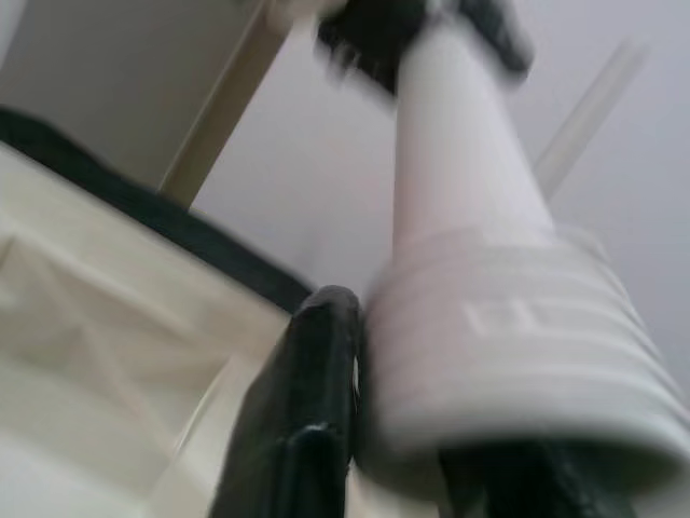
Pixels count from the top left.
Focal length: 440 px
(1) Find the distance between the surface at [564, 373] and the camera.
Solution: 0.061 m
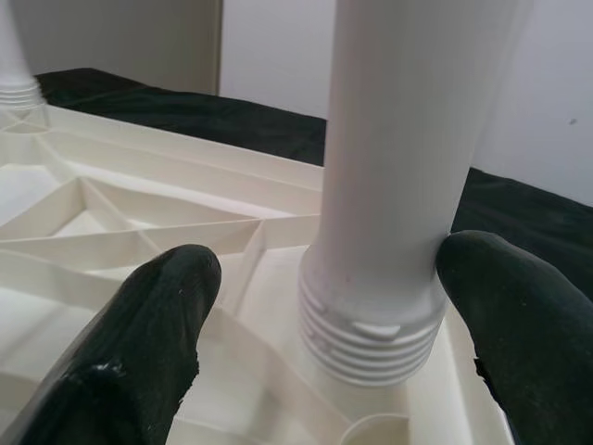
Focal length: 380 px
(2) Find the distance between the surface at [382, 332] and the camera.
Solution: 0.097 m
